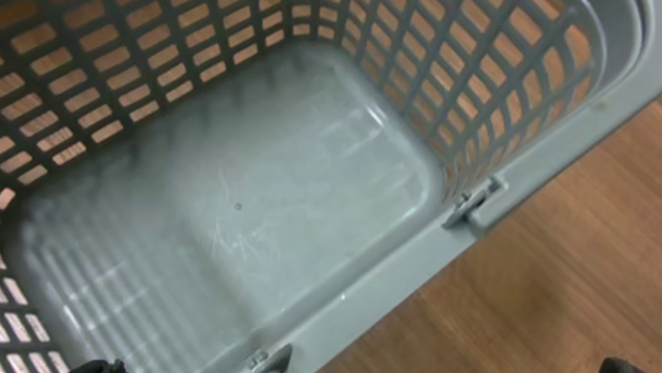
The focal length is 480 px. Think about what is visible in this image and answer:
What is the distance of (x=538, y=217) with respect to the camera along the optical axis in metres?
0.481

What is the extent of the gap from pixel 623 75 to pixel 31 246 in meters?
0.448

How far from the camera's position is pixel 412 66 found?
1.365ft

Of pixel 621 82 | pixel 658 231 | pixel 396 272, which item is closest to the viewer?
pixel 396 272

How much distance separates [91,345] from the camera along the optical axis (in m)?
0.390

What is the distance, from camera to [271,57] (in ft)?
1.588

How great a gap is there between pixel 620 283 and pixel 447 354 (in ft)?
0.653

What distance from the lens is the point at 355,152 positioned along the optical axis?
462mm

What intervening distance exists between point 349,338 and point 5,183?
36.0cm

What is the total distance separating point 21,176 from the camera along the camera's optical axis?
40.5cm

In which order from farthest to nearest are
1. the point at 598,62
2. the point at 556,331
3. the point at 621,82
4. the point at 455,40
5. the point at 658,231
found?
the point at 658,231
the point at 556,331
the point at 455,40
the point at 598,62
the point at 621,82

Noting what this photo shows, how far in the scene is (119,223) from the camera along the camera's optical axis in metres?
0.425

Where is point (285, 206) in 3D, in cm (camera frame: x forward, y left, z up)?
(44.0, 4.1, -1.9)

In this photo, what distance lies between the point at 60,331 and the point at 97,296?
3.7 cm

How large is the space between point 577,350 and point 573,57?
0.985 feet

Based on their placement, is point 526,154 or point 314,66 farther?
point 314,66

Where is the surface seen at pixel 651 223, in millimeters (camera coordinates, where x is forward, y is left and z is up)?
(486, -344, -39)

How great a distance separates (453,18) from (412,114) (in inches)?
4.82

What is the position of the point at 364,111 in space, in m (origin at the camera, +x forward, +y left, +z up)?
(0.477, -0.034, 0.074)

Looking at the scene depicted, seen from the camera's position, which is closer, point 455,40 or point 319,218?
point 455,40

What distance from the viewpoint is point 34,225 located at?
0.420m

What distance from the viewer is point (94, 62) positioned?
37.1 centimetres

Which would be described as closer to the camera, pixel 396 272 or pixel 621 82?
pixel 396 272
